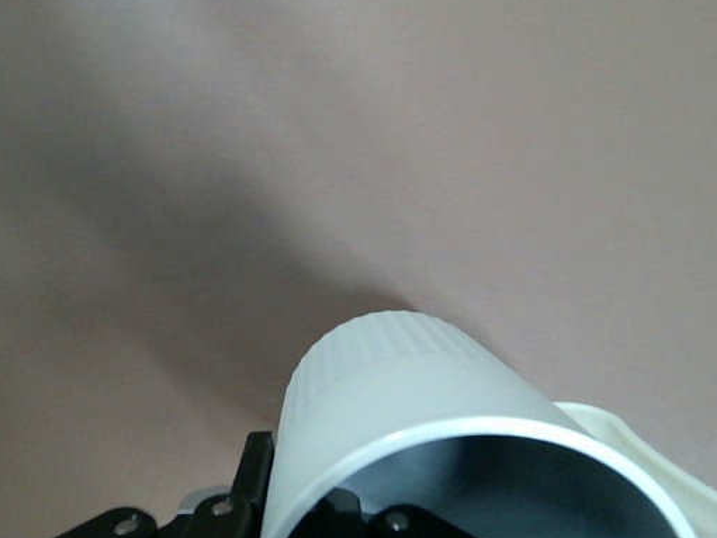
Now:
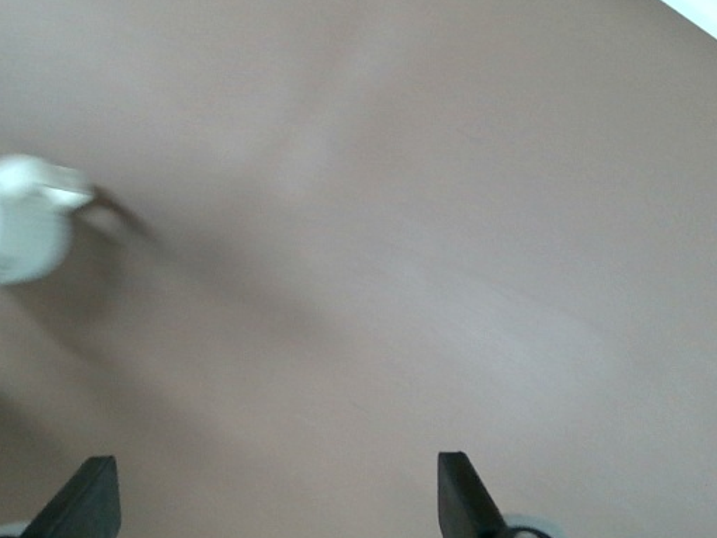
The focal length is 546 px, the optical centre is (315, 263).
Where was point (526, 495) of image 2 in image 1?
out of view
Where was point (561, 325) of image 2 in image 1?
out of view
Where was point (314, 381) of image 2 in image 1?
out of view
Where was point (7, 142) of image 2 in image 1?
[361, 236]
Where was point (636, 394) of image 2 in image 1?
out of view
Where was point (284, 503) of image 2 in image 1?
out of view
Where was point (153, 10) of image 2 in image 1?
[678, 115]
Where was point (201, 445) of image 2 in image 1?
out of view
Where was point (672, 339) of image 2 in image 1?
out of view
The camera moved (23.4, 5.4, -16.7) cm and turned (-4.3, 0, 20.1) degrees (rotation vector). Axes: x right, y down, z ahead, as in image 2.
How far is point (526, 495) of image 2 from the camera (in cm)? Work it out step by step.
Same point in image 1: out of view, so can't triangulate
Depth by eye: about 39.7 cm
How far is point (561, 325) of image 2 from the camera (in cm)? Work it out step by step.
Same point in image 1: out of view, so can't triangulate
Depth by eye: about 39.1 cm
